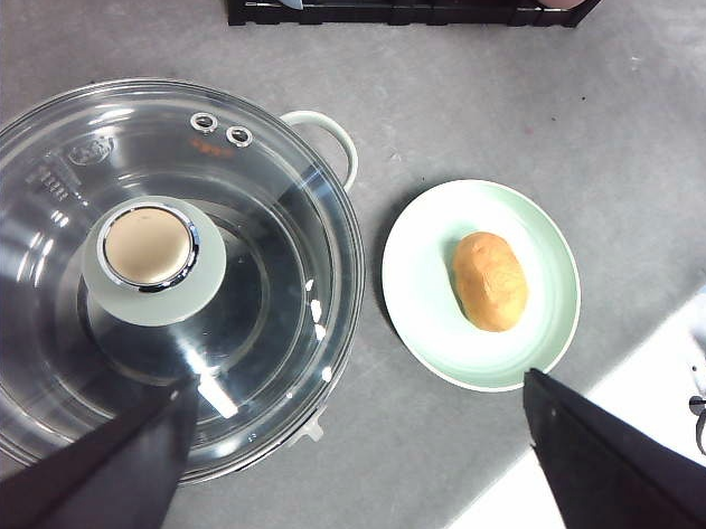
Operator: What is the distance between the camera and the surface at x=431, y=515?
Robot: around 44.5 centimetres
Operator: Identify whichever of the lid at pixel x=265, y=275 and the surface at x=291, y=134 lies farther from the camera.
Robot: the lid at pixel x=265, y=275
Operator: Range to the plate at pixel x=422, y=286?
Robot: around 49.2 centimetres
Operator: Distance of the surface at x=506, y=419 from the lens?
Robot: around 48.0 centimetres
